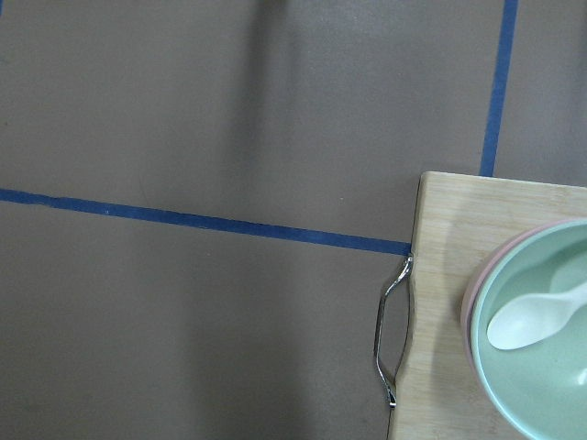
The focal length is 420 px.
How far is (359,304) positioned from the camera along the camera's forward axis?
327 millimetres

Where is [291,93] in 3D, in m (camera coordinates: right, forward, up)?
(-0.003, 0.327, 0.097)

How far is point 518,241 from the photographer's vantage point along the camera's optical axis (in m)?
0.249

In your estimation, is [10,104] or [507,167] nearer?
[507,167]

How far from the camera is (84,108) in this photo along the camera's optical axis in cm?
33.6

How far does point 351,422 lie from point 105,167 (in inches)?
10.98

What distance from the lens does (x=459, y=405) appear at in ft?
1.019

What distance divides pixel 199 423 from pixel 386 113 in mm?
284

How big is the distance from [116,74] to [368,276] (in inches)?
9.97

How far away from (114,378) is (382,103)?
303mm

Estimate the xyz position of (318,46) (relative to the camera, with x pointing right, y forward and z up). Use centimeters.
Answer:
(1.8, 32.5, 13.2)

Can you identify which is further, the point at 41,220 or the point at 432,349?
the point at 41,220

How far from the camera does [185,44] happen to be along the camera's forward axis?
1.085ft

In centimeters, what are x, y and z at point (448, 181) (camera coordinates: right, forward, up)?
(11.1, 30.7, 2.7)

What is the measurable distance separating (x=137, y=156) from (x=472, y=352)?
27.5 cm

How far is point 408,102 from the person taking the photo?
0.322 m

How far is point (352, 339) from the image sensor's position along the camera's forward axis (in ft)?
1.078

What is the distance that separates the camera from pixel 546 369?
0.929 ft

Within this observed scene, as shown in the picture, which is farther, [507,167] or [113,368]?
[113,368]

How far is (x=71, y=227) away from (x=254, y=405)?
20.3cm

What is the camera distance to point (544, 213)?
30.3 cm
